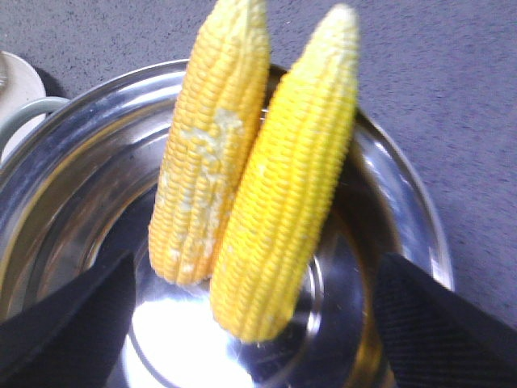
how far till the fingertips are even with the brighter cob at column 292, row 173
7.6 centimeters
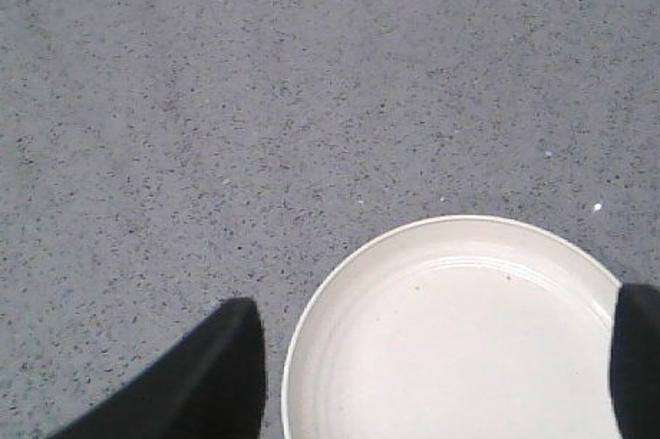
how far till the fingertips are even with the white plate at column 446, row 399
19.8 centimeters
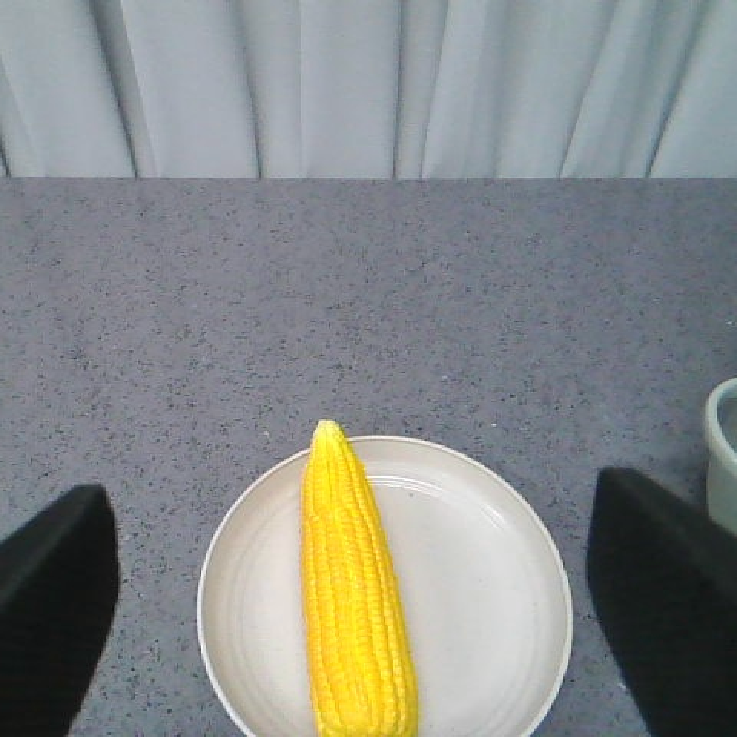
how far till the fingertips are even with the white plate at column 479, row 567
25.2 centimeters
